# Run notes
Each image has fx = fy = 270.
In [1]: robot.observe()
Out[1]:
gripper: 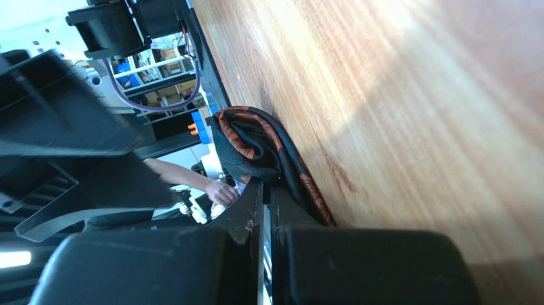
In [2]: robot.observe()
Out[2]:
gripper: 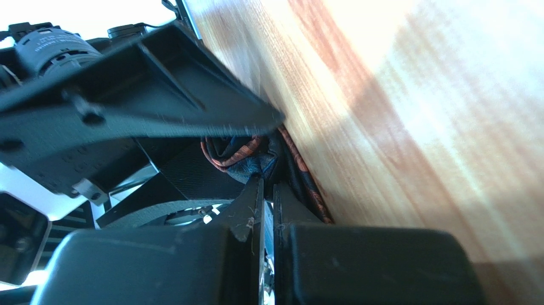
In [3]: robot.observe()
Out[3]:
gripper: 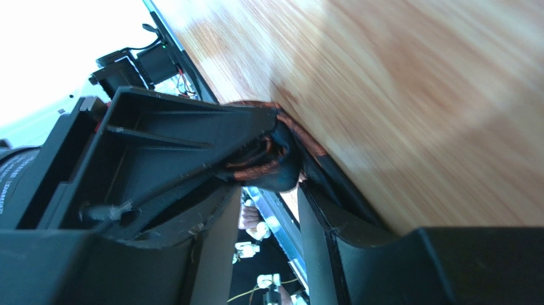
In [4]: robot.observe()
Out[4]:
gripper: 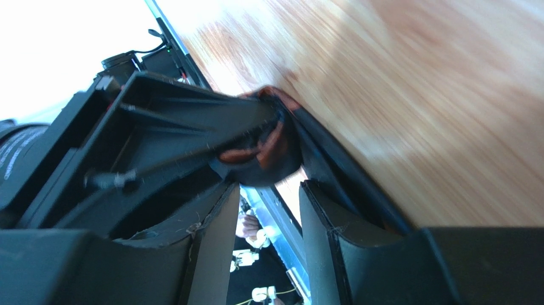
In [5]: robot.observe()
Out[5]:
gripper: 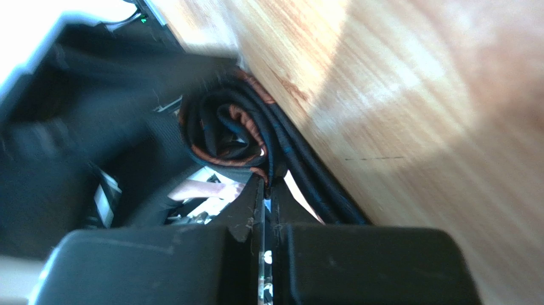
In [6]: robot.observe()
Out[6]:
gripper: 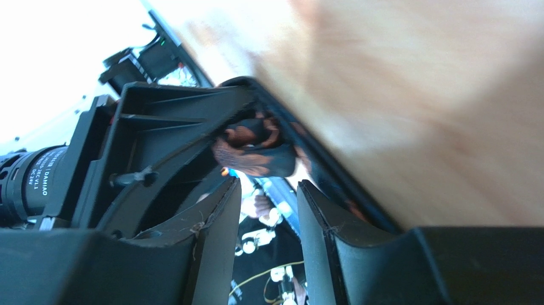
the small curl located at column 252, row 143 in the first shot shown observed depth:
135 mm
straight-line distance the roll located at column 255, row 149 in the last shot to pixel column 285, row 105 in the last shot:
29 mm
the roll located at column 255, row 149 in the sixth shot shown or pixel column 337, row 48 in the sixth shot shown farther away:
The roll located at column 255, row 149 in the sixth shot shown
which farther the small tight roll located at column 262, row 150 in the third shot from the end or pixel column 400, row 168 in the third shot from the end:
The small tight roll located at column 262, row 150 in the third shot from the end
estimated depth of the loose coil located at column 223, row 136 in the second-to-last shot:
154 mm
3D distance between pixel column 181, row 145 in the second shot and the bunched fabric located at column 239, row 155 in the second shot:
62 mm
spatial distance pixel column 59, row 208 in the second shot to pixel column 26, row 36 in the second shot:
150 mm
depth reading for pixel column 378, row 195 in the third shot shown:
94 mm
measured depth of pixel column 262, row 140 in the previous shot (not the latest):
136 mm
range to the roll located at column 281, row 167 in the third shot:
135 mm
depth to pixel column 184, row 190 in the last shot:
181 mm
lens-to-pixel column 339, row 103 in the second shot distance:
73 mm
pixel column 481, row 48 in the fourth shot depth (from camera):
47 mm
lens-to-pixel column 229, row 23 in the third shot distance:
142 mm
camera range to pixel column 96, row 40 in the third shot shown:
760 mm
